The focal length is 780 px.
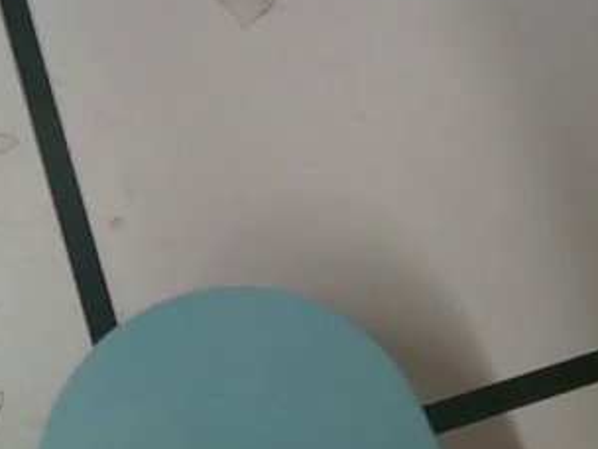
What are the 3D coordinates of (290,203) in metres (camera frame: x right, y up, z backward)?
(-0.001, 0.003, -0.104)

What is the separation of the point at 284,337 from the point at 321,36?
0.161ft

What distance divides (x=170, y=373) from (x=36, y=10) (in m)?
0.060

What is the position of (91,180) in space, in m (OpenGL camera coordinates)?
(-0.028, 0.006, -0.103)

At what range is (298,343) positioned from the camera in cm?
7.7

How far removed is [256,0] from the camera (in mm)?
110

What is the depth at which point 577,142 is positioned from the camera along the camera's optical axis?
108mm

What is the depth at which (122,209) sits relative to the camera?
102mm

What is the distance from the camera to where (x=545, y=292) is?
0.103m

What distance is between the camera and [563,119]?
0.355 feet

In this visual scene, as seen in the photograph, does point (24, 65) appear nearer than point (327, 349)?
No

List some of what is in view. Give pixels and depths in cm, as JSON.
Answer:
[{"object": "white tiled desk", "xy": [429, 107], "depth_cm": 10.8}]

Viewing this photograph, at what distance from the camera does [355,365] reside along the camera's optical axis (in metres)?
0.077

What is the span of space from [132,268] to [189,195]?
0.012m

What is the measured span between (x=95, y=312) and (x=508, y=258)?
0.055 m

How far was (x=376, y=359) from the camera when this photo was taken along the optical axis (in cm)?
7.8

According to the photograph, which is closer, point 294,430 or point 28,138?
point 294,430
